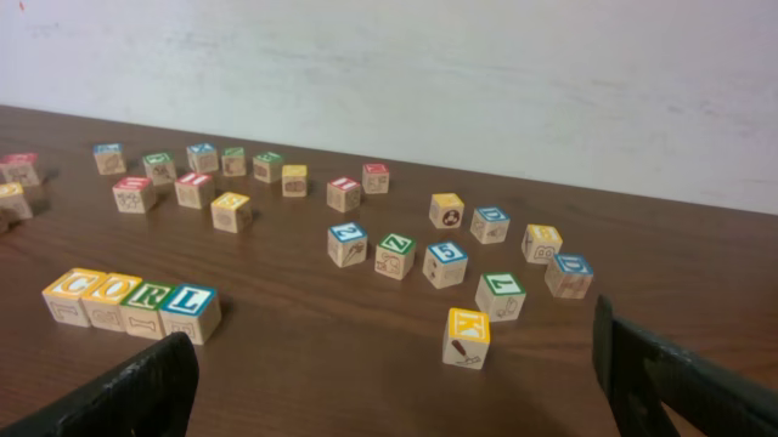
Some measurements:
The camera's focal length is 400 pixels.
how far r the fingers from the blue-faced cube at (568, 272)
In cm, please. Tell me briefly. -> Approximately 31.7 cm.
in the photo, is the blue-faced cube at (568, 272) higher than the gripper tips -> Yes.
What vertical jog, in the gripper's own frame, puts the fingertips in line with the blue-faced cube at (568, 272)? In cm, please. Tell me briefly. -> Move 12.6 cm down.
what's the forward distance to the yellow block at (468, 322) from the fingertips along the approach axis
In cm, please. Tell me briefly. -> Approx. 16.7 cm.
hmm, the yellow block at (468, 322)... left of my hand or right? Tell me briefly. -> It's right for the yellow block at (468, 322).
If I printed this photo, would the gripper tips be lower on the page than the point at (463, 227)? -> Yes.
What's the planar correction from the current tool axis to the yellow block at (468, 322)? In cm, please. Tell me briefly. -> The gripper should go 6.2 cm right and 12.6 cm down.
